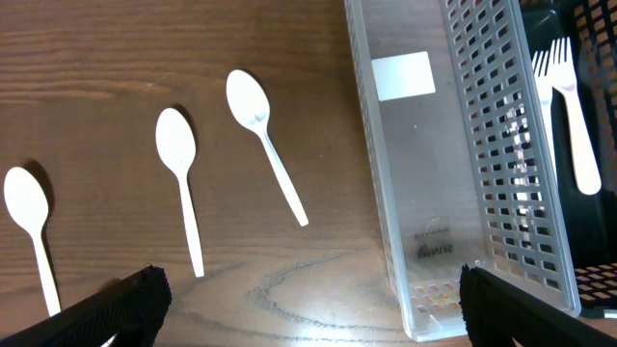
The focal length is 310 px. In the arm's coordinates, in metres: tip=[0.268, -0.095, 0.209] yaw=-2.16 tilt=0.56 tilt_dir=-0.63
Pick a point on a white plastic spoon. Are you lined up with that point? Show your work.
White plastic spoon: at (24, 196)
Spot straight below the gripper: (304, 229)
Offset right in the image ≈ -0.277 m
Offset up in the image ≈ 0.030 m
Image right, in the arm's axes = (cos(yaw), sin(yaw)) = (cos(-2.16), sin(-2.16)) = (-0.556, -0.831)
Image up, in the arm's axes = (-sin(yaw), cos(yaw)) = (0.831, -0.556)
Move = offset right * image right + offset up * image up = -0.277 * (-0.556, -0.831) + 0.030 * (0.831, -0.556) = (0.179, 0.214) m
New position = tip + move = (0.268, -0.095) + (0.179, 0.214) = (0.447, 0.119) m
Distance to move = sqrt(0.179^2 + 0.214^2) = 0.279 m
Lined up (within 0.02 m)? 0.279 >= 0.02, so no
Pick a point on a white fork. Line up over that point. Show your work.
White fork: at (562, 73)
Spot straight below the gripper: (304, 229)
Offset right in the image ≈ 0.261 m
Offset up in the image ≈ 0.159 m
Image right, in the arm's axes = (cos(yaw), sin(yaw)) = (cos(-2.16), sin(-2.16)) = (-0.556, -0.831)
Image up, in the arm's axes = (-sin(yaw), cos(yaw)) = (0.831, -0.556)
Move = offset right * image right + offset up * image up = 0.261 * (-0.556, -0.831) + 0.159 * (0.831, -0.556) = (-0.013, -0.305) m
New position = tip + move = (0.268, -0.095) + (-0.013, -0.305) = (0.255, -0.400) m
Distance to move = sqrt((-0.013)^2 + (-0.305)^2) = 0.305 m
Lined up before the move (within 0.02 m)? 0.305 >= 0.02, so no
